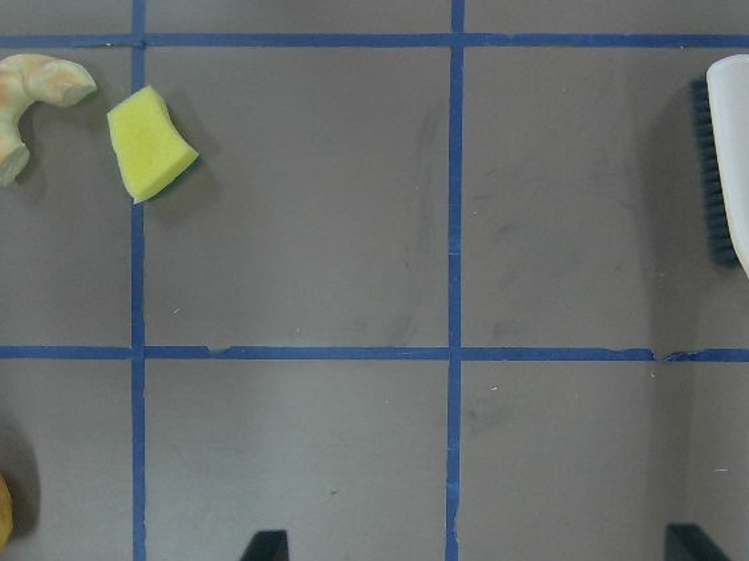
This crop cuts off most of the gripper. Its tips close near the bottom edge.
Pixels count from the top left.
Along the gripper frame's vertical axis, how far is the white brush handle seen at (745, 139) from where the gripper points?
Up by 15.5 cm.

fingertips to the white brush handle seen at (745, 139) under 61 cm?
Yes.

